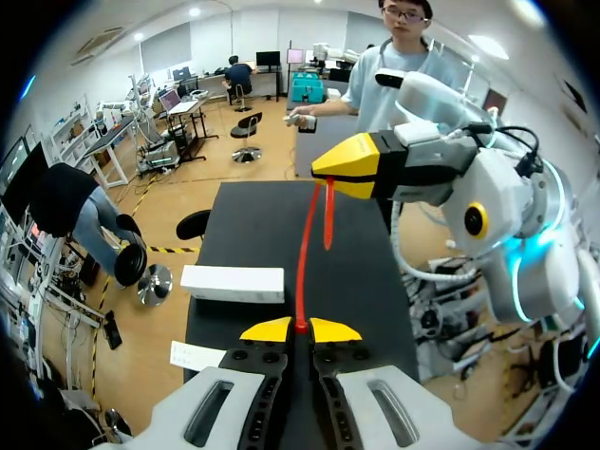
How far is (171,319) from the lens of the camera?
1144 mm

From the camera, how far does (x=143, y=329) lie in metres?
1.038

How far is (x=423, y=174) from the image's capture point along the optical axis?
5.30 inches

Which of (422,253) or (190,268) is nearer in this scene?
(190,268)

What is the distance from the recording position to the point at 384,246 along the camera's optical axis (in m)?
0.689

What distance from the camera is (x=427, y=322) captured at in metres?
1.043

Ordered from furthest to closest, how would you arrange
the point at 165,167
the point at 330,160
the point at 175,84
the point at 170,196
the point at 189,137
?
the point at 175,84 > the point at 189,137 > the point at 165,167 > the point at 170,196 > the point at 330,160

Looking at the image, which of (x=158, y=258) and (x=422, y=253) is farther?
(x=422, y=253)

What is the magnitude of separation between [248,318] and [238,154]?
2.288 meters

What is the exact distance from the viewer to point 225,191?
832mm

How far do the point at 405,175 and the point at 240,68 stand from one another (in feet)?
12.846

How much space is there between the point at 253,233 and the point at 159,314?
1.198 meters

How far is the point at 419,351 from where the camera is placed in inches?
37.46

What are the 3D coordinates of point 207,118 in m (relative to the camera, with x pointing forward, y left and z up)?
(3.258, 1.821, 2.114)

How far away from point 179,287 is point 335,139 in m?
1.836

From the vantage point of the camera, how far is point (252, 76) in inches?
136.68

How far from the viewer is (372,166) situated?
5.10 inches

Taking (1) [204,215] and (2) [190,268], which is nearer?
(2) [190,268]

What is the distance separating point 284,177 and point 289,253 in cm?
163.6

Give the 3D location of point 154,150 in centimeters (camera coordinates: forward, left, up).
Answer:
(198.4, 189.6, 99.0)

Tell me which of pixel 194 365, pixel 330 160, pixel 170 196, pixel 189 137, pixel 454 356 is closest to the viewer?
pixel 330 160

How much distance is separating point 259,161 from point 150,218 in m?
1.440

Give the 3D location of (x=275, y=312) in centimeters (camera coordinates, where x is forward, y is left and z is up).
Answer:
(53.3, 7.0, -25.0)
